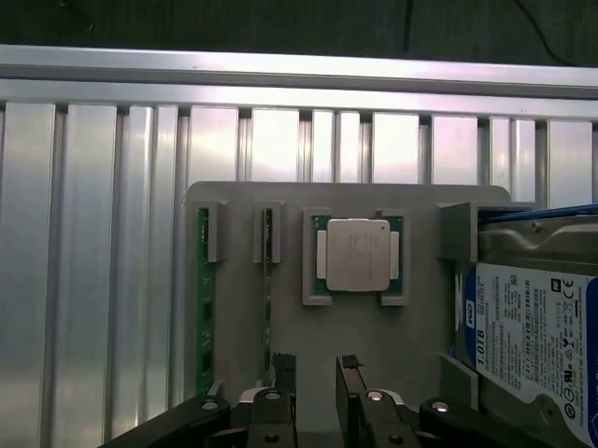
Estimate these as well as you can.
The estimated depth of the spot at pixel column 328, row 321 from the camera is 22.9 cm.
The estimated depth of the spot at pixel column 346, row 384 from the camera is 11.9 cm.
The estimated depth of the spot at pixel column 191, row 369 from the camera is 22.9 cm.
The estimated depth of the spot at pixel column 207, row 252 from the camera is 21.1 cm.
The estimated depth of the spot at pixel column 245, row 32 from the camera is 109.7 cm.
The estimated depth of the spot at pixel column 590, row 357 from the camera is 12.6 cm.
